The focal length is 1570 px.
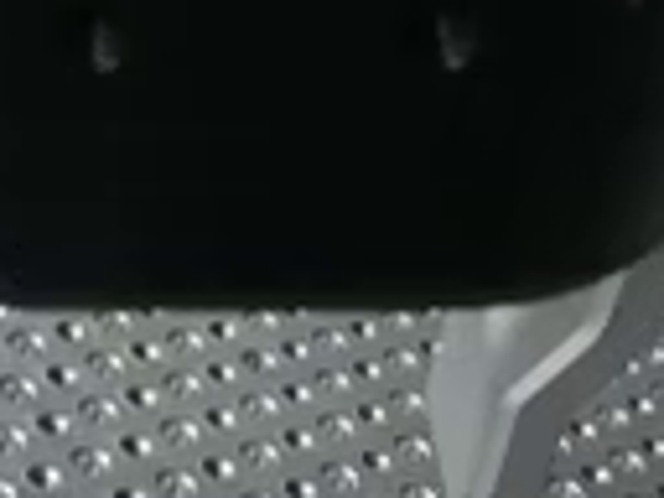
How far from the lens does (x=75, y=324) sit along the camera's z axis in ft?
1.284

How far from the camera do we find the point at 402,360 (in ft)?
1.428

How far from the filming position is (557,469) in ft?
1.360

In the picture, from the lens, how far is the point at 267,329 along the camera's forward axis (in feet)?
1.384

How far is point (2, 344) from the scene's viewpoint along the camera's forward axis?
37.3 centimetres
